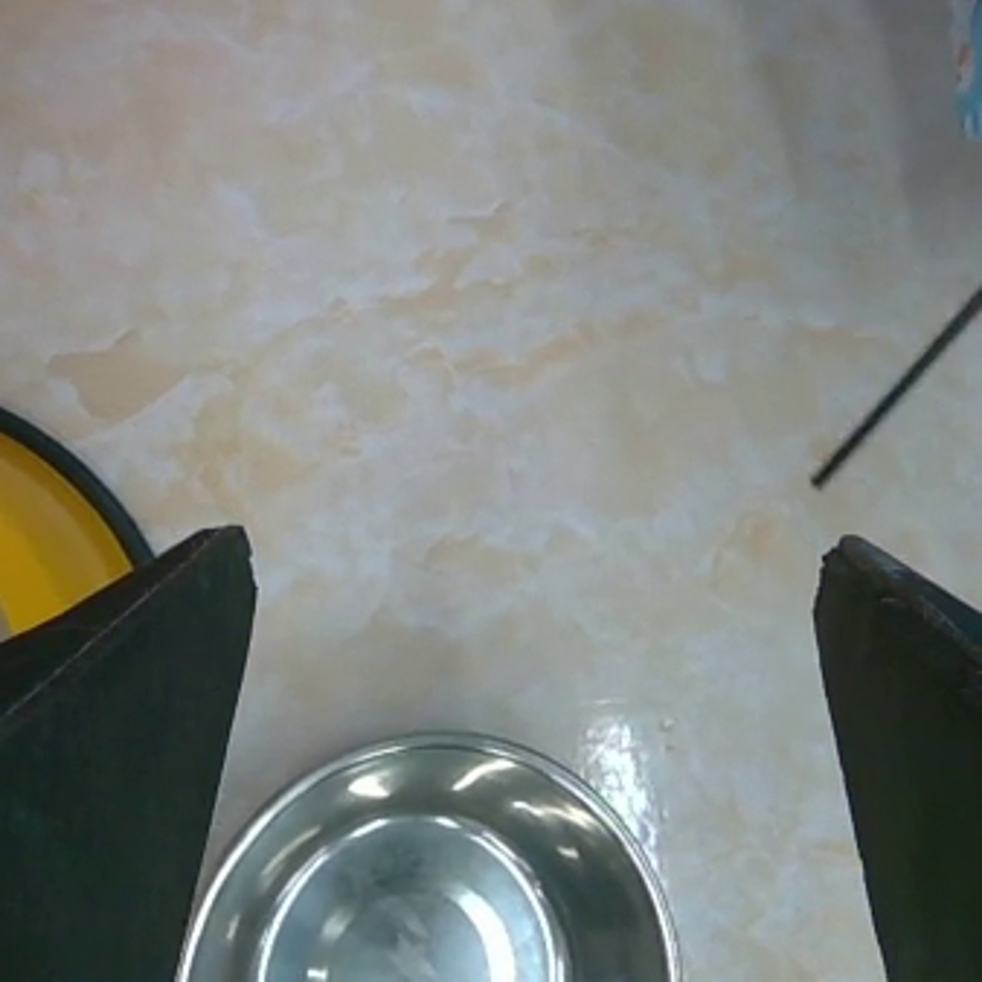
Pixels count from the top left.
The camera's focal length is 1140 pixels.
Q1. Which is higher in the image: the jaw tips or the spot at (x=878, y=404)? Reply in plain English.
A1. In the image, the spot at (x=878, y=404) appears higher than the jaw tips.

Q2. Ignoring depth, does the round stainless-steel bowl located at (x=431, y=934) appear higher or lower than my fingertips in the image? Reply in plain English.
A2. The round stainless-steel bowl located at (x=431, y=934) is lower in the image.

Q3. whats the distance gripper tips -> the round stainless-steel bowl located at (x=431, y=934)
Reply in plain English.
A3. About 23.5 cm from the round stainless-steel bowl.

